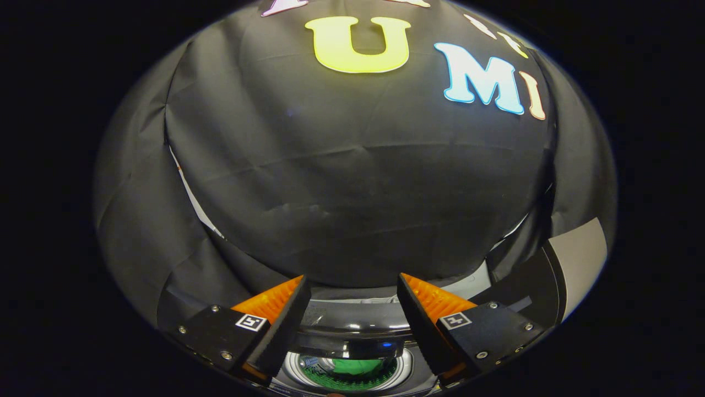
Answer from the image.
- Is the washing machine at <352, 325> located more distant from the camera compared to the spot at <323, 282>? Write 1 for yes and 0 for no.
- 0
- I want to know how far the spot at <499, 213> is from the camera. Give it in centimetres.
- Along the camera's viewing axis, the spot at <499, 213> is 67.4 centimetres out.
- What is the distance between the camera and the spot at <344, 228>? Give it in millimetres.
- Measured from the camera, the spot at <344, 228> is 650 millimetres away.
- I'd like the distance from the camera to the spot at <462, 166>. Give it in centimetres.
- Looking through the camera, the spot at <462, 166> is about 54.6 centimetres away.
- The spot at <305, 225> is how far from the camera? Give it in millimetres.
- From the viewpoint of this photo, the spot at <305, 225> is 607 millimetres away.
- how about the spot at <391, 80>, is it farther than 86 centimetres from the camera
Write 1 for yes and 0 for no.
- 0
